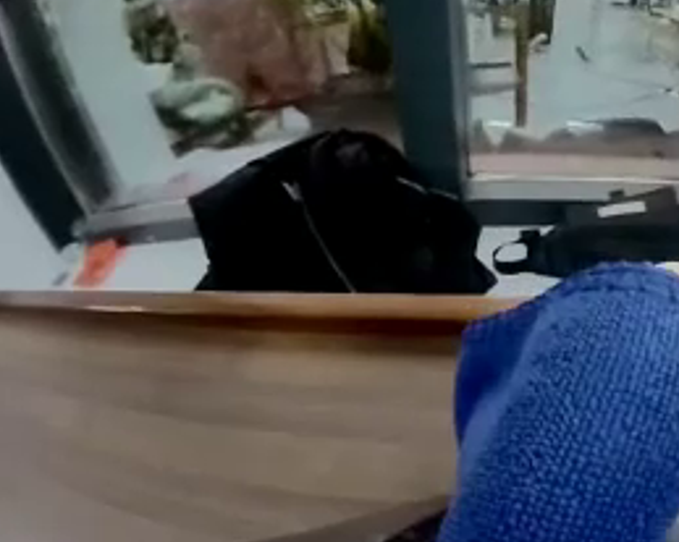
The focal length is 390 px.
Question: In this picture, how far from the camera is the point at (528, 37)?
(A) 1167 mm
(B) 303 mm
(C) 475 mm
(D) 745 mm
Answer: (C)

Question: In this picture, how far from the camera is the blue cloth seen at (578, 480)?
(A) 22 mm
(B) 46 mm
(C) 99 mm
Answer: (B)

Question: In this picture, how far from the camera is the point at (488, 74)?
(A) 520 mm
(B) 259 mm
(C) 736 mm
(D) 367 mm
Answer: (A)

